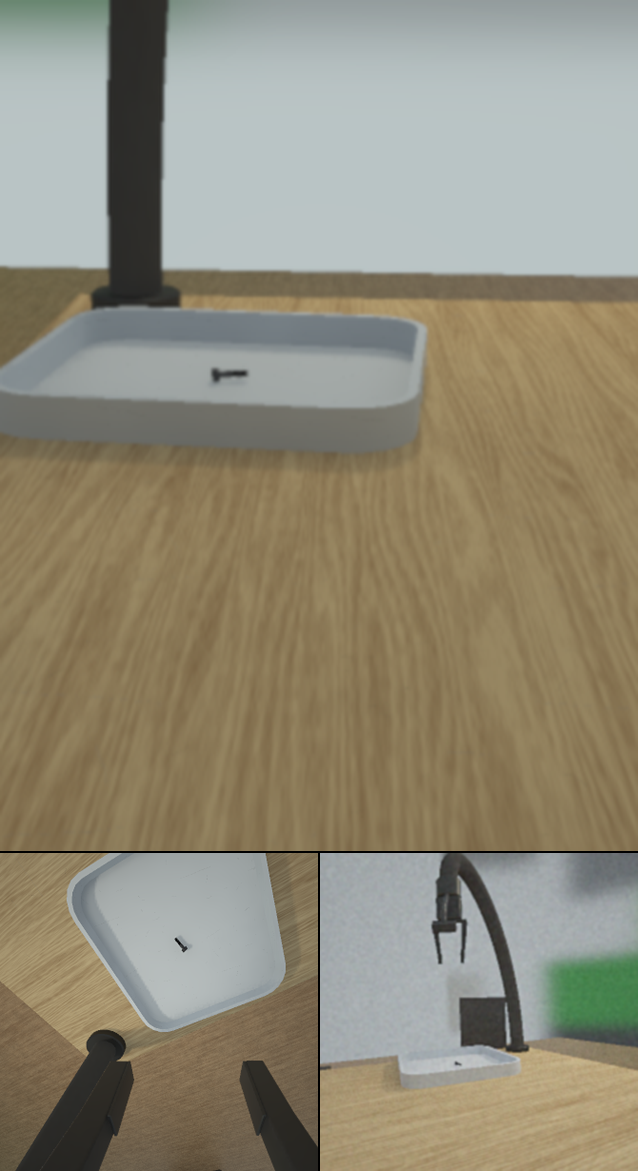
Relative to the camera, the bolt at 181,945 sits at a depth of 33.6cm.
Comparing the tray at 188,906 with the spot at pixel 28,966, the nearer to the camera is the tray at 188,906.
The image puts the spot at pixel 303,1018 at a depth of 113.6cm.
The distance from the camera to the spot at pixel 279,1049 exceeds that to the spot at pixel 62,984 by 86.4cm.
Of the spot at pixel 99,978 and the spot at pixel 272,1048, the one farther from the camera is the spot at pixel 272,1048.
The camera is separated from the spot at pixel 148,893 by 31.1cm.
